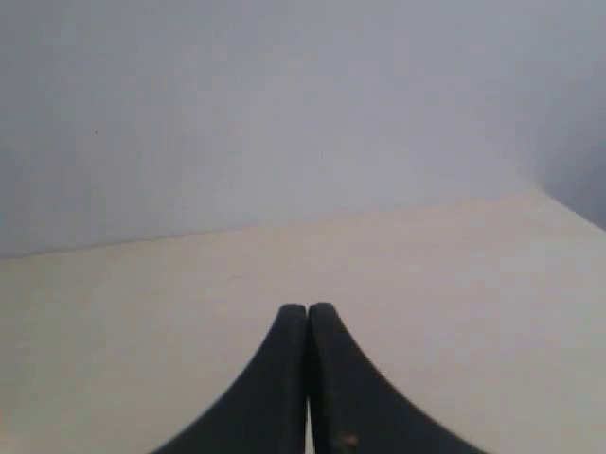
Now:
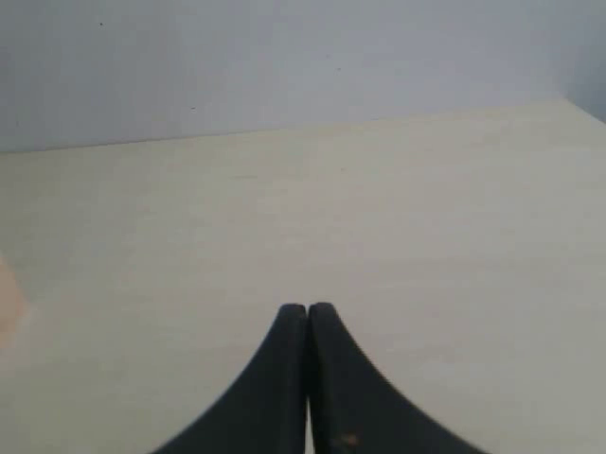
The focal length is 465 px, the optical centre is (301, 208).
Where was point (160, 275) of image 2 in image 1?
[146, 388]
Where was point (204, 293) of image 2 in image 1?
[191, 407]
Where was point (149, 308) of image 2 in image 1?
[133, 427]
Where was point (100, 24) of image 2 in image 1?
[97, 132]
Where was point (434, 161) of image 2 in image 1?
[419, 255]
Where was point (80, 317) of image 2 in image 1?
[62, 438]
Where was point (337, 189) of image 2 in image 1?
[326, 287]
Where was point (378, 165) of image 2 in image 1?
[365, 259]
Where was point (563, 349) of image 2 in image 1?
out of view
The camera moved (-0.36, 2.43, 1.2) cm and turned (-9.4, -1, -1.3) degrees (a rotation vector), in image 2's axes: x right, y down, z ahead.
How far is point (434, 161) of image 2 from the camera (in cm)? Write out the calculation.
In image 1: (419, 255)
Lens distortion: small
Without the rotation = (419, 255) rotated by (9.4, 1, 1.3) degrees = (427, 181)
Disparity in y = 181 − 161 = 20 px
Pixels from centre = 181 − 208 = -27 px
Depth = (focal length × move down − pixels from centre × move ahead) ÷ disparity = (465 × 2.43 − (-27) × 1.2) ÷ 20 = (1129.95 − (-32.4)) ÷ 20 = 1162.35 ÷ 20 = 58.1 cm
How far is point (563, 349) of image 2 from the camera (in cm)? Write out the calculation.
In image 1: out of view, so can't triangulate
Estimated depth ≈ 32.7 cm
